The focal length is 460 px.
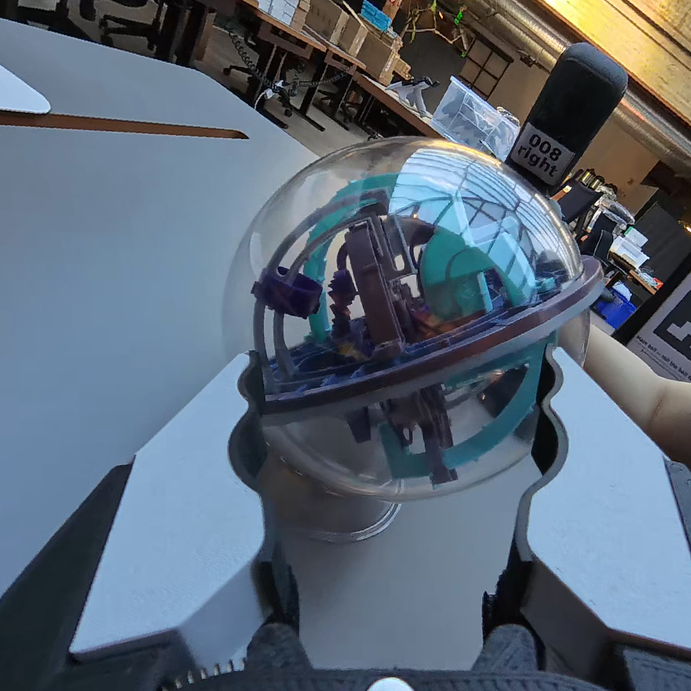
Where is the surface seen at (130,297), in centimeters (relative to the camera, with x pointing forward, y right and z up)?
(28.4, -11.8, 2.5)

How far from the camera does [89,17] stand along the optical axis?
8.609 ft

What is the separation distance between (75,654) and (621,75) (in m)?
0.349

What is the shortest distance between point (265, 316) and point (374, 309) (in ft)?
0.119

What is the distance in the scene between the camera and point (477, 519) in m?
0.275

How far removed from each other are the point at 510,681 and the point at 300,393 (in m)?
0.090

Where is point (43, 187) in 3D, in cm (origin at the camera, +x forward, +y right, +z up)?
(32.8, -18.5, 9.6)

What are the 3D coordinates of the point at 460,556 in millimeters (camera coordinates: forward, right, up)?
(243, 67, -120)

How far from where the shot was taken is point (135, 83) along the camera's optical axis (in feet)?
1.916

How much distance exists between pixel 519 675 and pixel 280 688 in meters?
0.027

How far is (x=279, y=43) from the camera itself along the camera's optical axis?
10.823ft

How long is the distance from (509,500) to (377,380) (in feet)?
0.798

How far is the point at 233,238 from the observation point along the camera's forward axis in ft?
1.338

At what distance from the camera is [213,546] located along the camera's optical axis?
7.3 centimetres

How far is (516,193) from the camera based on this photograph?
154 mm

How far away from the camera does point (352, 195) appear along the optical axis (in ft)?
0.502

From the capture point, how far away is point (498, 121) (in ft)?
6.316
